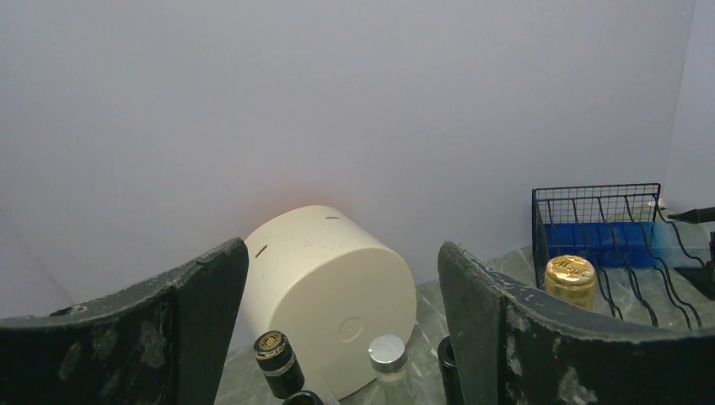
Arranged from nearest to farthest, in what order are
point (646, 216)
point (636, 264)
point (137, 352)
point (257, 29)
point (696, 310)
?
point (137, 352)
point (257, 29)
point (696, 310)
point (636, 264)
point (646, 216)

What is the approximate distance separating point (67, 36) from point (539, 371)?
615 millimetres

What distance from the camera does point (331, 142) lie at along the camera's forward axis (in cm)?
59.3

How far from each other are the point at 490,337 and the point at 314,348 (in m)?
0.412

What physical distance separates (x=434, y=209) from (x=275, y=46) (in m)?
0.391

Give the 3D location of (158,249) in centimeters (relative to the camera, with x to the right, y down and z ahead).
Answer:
(-32.2, 7.2, 58.9)

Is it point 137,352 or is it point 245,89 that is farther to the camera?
point 245,89

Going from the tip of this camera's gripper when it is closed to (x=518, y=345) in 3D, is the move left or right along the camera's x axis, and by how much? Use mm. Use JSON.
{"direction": "right", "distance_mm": 41}

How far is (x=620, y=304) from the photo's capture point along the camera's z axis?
586mm

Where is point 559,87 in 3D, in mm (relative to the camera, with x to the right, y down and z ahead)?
(370, -214, 657)

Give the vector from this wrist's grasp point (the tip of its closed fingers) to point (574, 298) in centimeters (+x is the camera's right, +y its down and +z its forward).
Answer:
(14.3, 4.1, 7.7)

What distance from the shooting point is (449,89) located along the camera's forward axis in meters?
0.609

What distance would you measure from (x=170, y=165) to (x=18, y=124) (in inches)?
7.52

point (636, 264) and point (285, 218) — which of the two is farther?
point (636, 264)

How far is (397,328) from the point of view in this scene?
53.5 cm

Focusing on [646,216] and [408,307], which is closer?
[408,307]

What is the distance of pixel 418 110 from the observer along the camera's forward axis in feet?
1.997

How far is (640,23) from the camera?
2.132ft

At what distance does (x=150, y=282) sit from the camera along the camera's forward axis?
9.7 centimetres

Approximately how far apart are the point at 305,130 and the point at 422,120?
0.197m

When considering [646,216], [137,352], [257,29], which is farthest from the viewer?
[646,216]

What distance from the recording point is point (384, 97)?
0.588 meters

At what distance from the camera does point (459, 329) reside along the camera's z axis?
11.7 centimetres

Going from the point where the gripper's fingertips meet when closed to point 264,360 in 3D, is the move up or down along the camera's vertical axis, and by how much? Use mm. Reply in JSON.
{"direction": "down", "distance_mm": 105}

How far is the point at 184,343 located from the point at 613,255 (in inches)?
28.58

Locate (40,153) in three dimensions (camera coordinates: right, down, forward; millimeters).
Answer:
(-441, -71, 501)

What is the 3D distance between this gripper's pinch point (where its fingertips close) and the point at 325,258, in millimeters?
298
